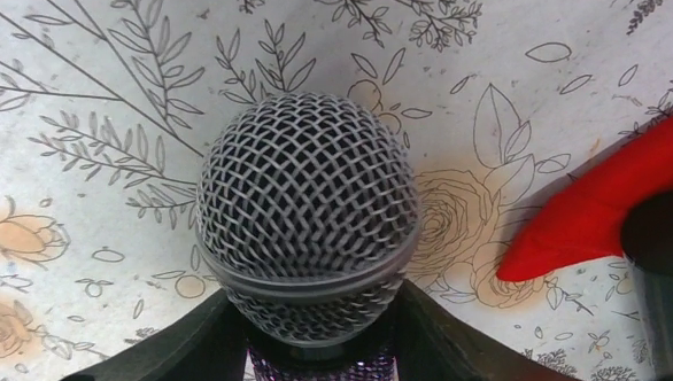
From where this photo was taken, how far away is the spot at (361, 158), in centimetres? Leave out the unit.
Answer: 10.0
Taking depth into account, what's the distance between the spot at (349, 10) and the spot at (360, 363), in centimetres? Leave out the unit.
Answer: 8.8
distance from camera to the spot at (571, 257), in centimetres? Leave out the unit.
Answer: 16.3
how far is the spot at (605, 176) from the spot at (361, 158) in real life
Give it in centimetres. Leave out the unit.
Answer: 9.0
